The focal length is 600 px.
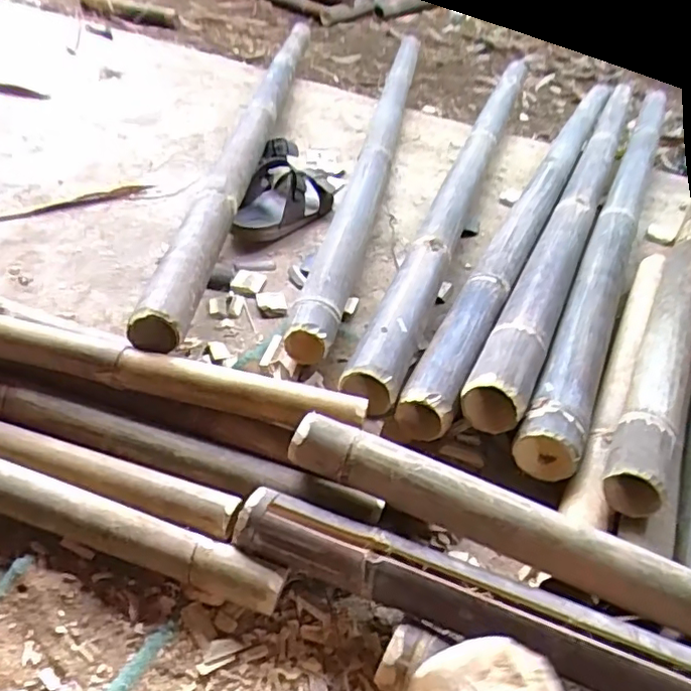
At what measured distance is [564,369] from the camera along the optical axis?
696 mm

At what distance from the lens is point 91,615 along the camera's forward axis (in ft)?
1.678

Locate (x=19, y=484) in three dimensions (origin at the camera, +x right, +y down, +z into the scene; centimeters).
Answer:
(-29.5, 12.5, 54.7)

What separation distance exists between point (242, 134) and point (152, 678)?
85.4 centimetres

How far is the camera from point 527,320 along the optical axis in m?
0.731

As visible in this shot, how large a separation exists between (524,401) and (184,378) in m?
0.358

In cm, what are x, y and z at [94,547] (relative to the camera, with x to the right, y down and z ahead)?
(-22.5, 18.0, 53.9)

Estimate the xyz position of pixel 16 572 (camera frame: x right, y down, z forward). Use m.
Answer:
(-0.284, 0.196, 0.522)

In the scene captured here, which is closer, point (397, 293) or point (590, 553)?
point (590, 553)

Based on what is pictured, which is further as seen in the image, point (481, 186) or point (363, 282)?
point (481, 186)

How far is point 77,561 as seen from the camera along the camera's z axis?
54.3cm

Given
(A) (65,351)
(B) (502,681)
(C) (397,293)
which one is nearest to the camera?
(B) (502,681)

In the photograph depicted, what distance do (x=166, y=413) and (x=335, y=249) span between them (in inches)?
13.90

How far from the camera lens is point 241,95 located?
1425 mm

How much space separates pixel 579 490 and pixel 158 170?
2.819 ft

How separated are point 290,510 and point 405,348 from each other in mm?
251

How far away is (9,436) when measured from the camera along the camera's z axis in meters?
0.596

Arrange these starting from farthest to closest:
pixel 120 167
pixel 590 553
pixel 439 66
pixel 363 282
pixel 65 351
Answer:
pixel 439 66, pixel 120 167, pixel 363 282, pixel 65 351, pixel 590 553

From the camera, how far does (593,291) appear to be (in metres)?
0.825

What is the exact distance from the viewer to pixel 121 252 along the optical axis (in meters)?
0.900

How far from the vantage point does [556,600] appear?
482 millimetres

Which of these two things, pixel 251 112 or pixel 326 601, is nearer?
pixel 326 601

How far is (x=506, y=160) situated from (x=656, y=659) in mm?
1051
